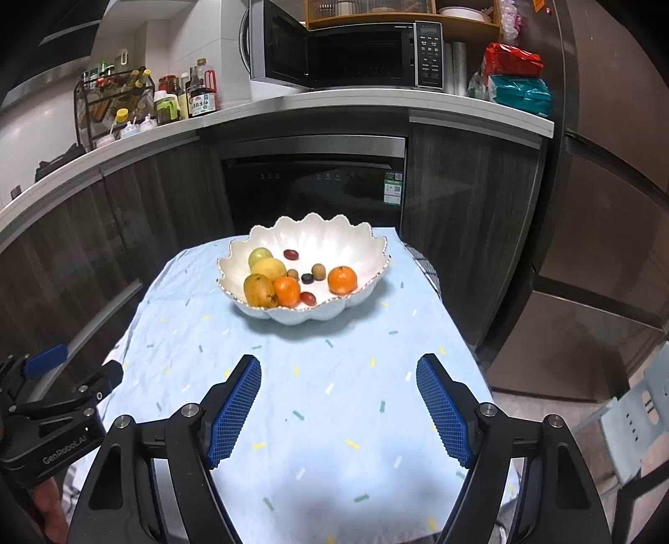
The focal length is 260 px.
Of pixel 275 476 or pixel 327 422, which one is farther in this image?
pixel 327 422

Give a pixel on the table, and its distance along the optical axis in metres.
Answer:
(334,418), 0.260 metres

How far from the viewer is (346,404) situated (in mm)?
273

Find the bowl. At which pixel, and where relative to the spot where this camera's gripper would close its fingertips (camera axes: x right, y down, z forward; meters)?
(306,289), offset (-0.055, -0.035, 0.303)

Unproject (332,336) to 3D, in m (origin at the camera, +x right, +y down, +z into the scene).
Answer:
(-0.008, 0.066, 0.359)

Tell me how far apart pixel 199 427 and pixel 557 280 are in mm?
668

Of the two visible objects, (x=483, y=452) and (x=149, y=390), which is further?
(x=149, y=390)

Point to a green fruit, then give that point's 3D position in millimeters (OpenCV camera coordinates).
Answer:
(261, 256), at (-137, -57, 442)

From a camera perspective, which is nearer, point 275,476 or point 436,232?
point 275,476

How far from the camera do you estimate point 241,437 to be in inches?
9.37

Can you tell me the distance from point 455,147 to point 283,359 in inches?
21.59

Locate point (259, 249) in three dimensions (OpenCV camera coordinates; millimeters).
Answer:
(-142, -72, 452)

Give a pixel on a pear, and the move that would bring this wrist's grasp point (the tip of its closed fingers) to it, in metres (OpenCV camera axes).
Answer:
(259, 289), offset (-0.112, -0.035, 0.223)

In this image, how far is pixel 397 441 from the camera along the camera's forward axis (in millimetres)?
232

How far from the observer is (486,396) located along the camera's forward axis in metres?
0.26

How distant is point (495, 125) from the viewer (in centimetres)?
40.0

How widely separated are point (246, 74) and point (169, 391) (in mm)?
1089

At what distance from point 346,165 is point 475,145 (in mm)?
320

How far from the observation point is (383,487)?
193 mm

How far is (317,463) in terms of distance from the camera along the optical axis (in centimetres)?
21.7

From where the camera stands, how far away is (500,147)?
42.6cm
